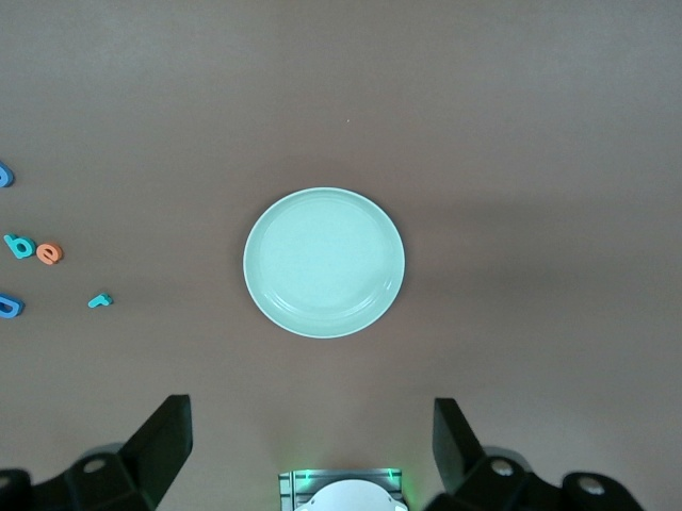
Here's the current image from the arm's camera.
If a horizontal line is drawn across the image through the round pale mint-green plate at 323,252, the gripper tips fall below it.
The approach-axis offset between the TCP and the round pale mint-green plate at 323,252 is 37 cm.
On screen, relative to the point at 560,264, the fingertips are lower.
